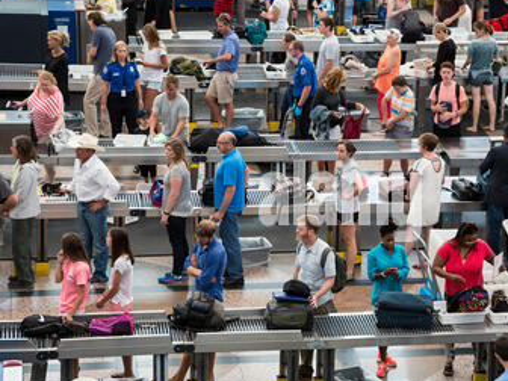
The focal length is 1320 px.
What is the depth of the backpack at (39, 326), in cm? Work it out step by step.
Edges: (19, 327), (65, 327)
Actual size: about 37.6 cm
Size in the image = 65 - 19 = 46 px
Depth = focal length * actual size / size in the image = 1320 * 37.6 / 46 = 1079.0 cm
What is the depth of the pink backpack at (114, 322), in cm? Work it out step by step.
Edges: (88, 324), (135, 324)
Actual size: about 38.4 cm
Size in the image = 135 - 88 = 47 px
Depth = focal length * actual size / size in the image = 1320 * 38.4 / 47 = 1078.5 cm
